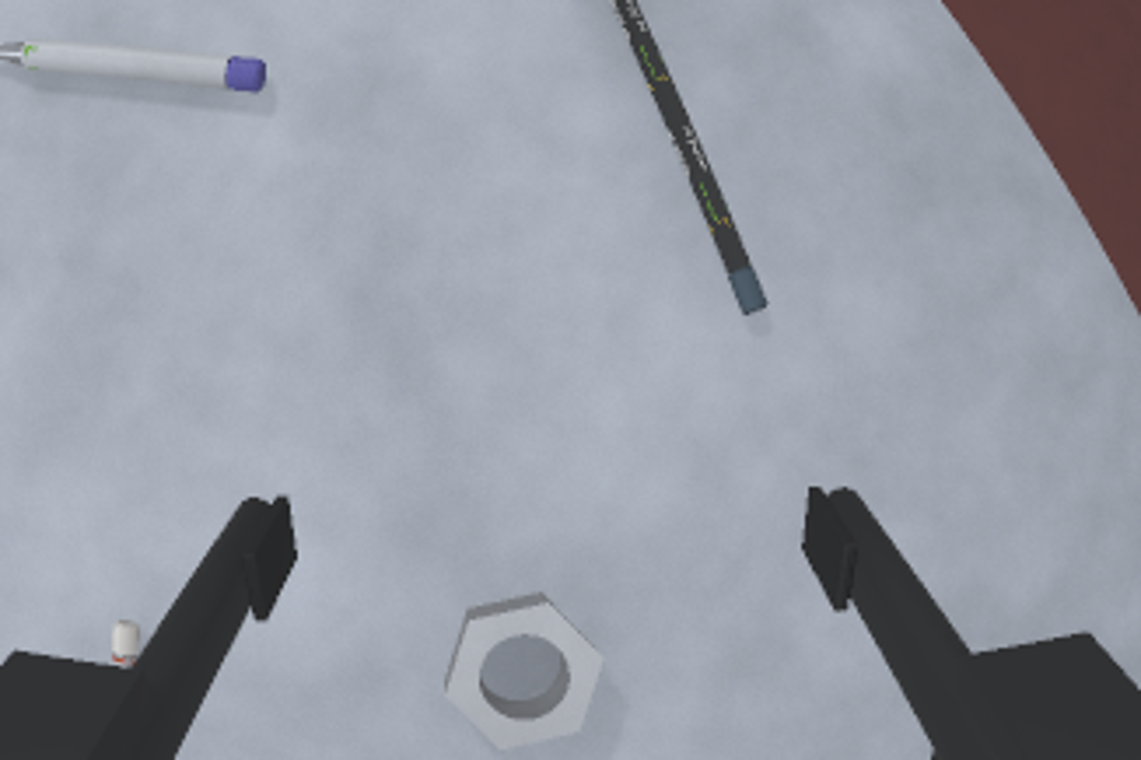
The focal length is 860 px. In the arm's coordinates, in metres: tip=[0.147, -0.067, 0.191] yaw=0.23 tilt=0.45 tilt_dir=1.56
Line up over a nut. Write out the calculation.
Nut: at (540, 709)
Where the gripper would land: (499, 497)
Gap right in the picture ~ 0.009 m
Gap up in the picture ~ -0.061 m
Picture right, in the arm's axes = (cos(yaw), sin(yaw)) = (cos(0.23), sin(0.23)) = (0.974, 0.228)
Picture up, in the arm's axes = (-sin(yaw), cos(yaw)) = (-0.228, 0.974)
Move = gap right * picture right + gap up * picture up = 0.009 * (0.974, 0.228) + (-0.061) * (-0.228, 0.974) = (0.023, -0.057) m
New position = tip + move = (0.147, -0.067) + (0.023, -0.057) = (0.170, -0.124) m
Length of the move = sqrt(0.023**2 + (-0.057)**2) = 0.061 m
Already lined up (within 0.02 m)? 0.061 >= 0.02, so no
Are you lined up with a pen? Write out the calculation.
Pen: at (134, 64)
Where the gripper would land: (499, 497)
Gap right in the picture ~ -0.118 m
Gap up in the picture ~ 0.133 m
Picture right, in the arm's axes = (cos(yaw), sin(yaw)) = (cos(0.23), sin(0.23)) = (0.974, 0.228)
Picture up, in the arm's axes = (-sin(yaw), cos(yaw)) = (-0.228, 0.974)
Move = gap right * picture right + gap up * picture up = -0.118 * (0.974, 0.228) + 0.133 * (-0.228, 0.974) = (-0.145, 0.103) m
New position = tip + move = (0.147, -0.067) + (-0.145, 0.103) = (0.002, 0.036) m
Length of the move = sqrt((-0.145)**2 + 0.103**2) = 0.178 m
Lined up (within 0.02 m)? 0.178 >= 0.02, so no
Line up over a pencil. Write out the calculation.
Pencil: at (680, 134)
Where the gripper would land: (499, 497)
Gap right in the picture ~ 0.058 m
Gap up in the picture ~ 0.110 m
Picture right, in the arm's axes = (cos(yaw), sin(yaw)) = (cos(0.23), sin(0.23)) = (0.974, 0.228)
Picture up, in the arm's axes = (-sin(yaw), cos(yaw)) = (-0.228, 0.974)
Move = gap right * picture right + gap up * picture up = 0.058 * (0.974, 0.228) + 0.110 * (-0.228, 0.974) = (0.031, 0.120) m
New position = tip + move = (0.147, -0.067) + (0.031, 0.120) = (0.178, 0.053) m
Length of the move = sqrt(0.031**2 + 0.120**2) = 0.124 m
Already lined up (within 0.02 m)? 0.124 >= 0.02, so no
